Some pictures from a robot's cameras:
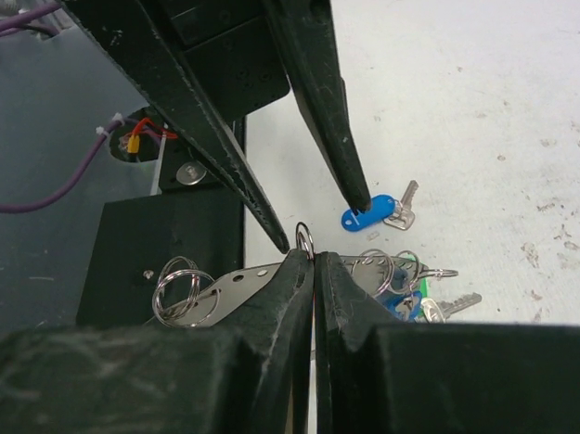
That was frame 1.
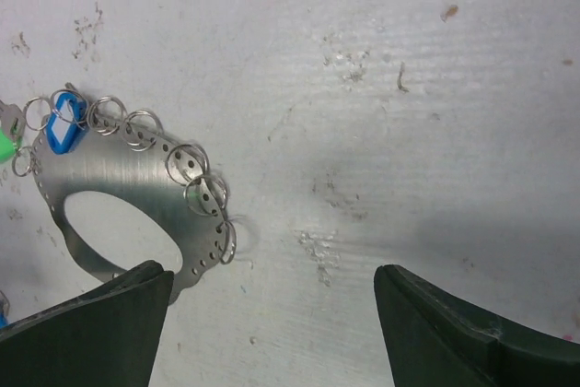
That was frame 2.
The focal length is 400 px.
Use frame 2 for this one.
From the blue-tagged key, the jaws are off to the right as seen in the photo.
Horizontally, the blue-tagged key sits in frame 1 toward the right.
